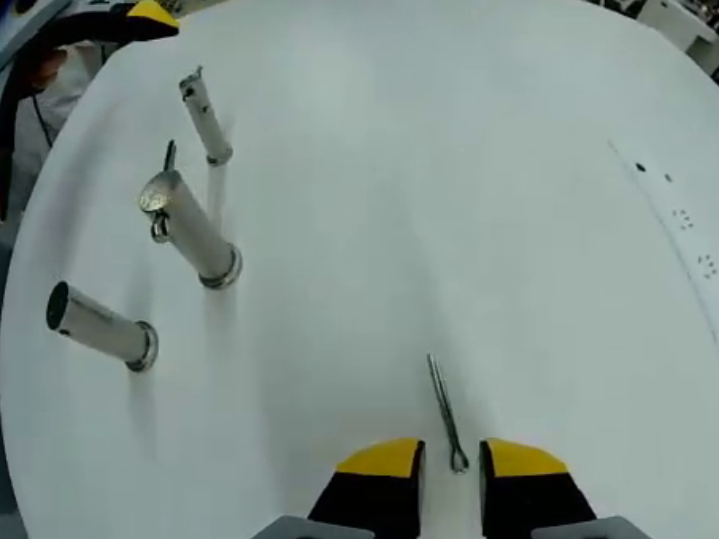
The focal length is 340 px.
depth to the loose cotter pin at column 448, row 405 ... 0.13 meters.
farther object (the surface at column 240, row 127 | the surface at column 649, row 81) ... The surface at column 649, row 81.
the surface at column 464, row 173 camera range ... 0.18 meters.
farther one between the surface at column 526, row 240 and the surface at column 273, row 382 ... The surface at column 526, row 240.
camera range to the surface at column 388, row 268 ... 0.16 meters.
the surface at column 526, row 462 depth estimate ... 0.08 meters.
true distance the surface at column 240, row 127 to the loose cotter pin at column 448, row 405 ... 0.22 meters.
